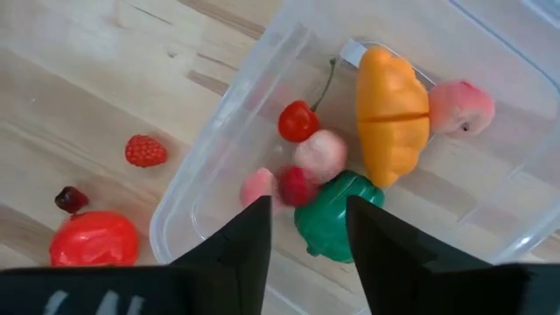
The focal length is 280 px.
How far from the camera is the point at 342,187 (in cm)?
16.5

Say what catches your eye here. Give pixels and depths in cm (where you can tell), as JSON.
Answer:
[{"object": "cherry", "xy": [297, 122], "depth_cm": 16.5}, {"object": "green pepper", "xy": [337, 214], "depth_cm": 16.0}, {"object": "clear tupperware tub", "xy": [219, 150]}]

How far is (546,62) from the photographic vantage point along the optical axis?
0.160m

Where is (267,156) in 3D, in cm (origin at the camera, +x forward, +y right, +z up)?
(20.2, -1.3, 0.1)

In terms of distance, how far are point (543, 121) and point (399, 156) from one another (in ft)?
0.327

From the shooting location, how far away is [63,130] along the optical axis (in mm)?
227

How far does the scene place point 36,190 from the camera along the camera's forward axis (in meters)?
0.246

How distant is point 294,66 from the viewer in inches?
7.26

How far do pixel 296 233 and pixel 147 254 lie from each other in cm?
13.2

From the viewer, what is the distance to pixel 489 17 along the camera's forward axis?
159 millimetres

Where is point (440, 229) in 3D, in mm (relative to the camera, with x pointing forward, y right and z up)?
(192, 105, -49)

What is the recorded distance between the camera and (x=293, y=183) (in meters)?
0.167

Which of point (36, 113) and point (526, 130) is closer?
point (526, 130)

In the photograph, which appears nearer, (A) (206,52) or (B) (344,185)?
(B) (344,185)

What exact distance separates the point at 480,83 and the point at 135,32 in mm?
228

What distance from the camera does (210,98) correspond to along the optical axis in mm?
199

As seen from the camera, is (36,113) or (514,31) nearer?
(514,31)

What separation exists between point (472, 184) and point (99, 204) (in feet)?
0.932
